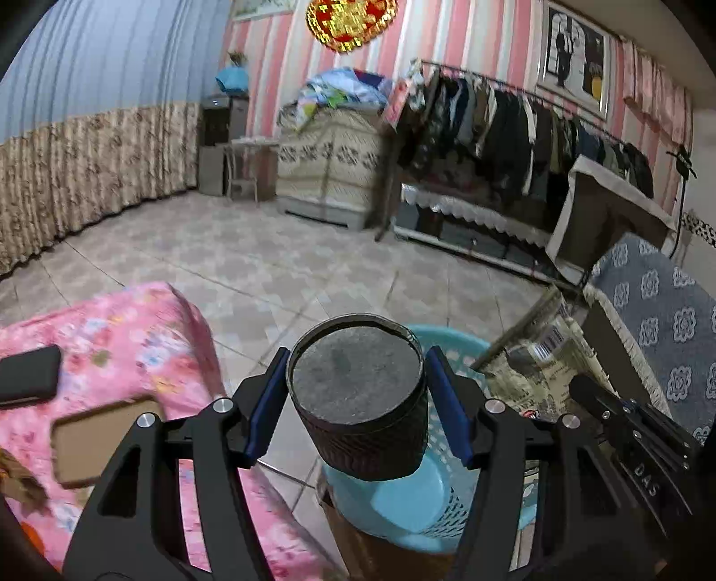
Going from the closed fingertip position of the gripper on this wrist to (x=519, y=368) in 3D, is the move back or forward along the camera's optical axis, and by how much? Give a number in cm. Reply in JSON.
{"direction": "forward", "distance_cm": 2.9}

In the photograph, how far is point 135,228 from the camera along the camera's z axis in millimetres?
1538

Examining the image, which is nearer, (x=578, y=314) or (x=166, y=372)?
(x=166, y=372)

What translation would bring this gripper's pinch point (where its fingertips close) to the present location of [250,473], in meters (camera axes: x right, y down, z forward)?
(-0.085, 0.115, 0.038)

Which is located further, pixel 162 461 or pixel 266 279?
pixel 266 279

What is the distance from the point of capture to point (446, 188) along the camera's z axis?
73.38 inches

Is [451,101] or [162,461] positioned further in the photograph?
[451,101]

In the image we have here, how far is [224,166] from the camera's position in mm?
2238

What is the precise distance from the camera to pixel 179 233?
1559 millimetres

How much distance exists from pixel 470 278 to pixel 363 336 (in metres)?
1.702

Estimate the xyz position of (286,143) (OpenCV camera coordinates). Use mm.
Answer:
(-529, -1053, 1823)

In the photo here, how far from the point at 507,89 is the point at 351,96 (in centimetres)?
111.6

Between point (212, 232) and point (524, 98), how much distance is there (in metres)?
2.278

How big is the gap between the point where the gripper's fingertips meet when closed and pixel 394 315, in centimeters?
108.5

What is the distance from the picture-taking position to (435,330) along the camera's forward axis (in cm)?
31.7

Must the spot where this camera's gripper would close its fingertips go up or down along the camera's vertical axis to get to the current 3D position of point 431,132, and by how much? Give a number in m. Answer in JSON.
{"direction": "up", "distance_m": 0.962}

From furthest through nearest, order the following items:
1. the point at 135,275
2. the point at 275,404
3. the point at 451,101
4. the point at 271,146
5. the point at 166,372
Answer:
the point at 271,146, the point at 451,101, the point at 135,275, the point at 166,372, the point at 275,404

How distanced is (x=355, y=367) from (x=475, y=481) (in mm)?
357

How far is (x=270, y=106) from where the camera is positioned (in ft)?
7.023

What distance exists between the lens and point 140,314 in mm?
276

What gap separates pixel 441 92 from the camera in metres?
1.379

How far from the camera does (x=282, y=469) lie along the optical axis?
0.561m

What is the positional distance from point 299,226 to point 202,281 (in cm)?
90.6

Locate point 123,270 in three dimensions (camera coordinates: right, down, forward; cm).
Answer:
(-127.0, -7.8, 109.9)

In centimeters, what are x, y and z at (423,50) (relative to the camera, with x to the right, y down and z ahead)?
(52.8, -189.1, 158.7)

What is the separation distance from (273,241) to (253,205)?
0.789 m

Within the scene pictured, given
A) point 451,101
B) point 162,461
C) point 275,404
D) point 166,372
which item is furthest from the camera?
point 451,101
